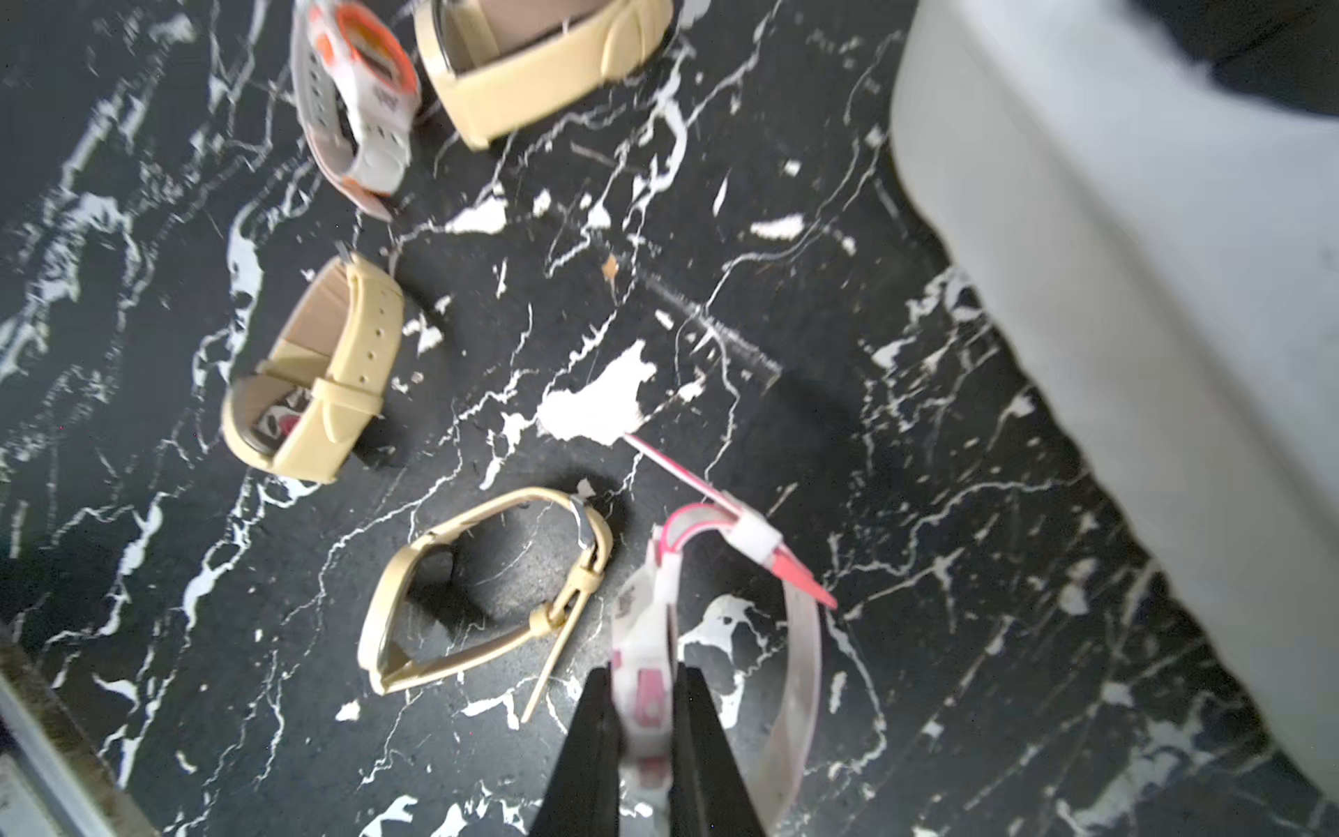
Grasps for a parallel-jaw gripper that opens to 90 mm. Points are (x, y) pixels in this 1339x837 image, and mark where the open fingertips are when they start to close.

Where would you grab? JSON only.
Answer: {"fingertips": [[407, 539], [617, 642]]}

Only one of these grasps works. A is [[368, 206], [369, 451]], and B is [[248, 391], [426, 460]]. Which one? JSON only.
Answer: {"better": "B", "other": "finger_hits_object"}

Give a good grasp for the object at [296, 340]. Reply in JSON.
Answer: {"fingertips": [[273, 334], [436, 401]]}

